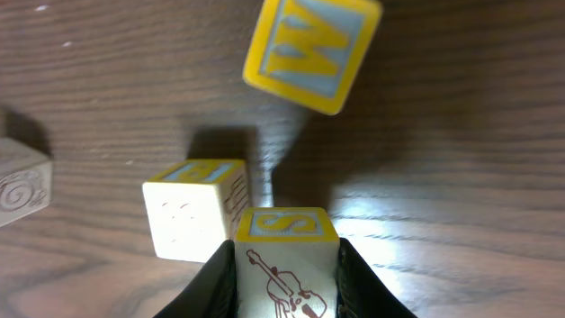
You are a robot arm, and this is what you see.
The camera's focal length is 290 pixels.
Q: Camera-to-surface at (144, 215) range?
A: 145 mm
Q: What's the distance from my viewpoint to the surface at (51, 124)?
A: 142 mm
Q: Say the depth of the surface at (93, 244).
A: 159 mm
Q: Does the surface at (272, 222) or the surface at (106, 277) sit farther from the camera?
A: The surface at (106, 277)
